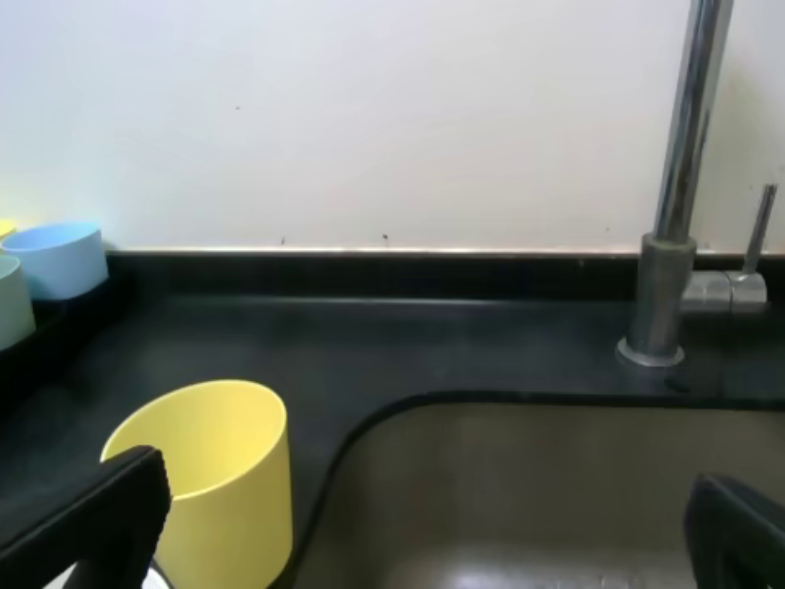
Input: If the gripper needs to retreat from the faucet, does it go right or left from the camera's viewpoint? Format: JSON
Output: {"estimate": "left"}
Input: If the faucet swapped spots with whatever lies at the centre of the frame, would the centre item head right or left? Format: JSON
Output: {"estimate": "right"}
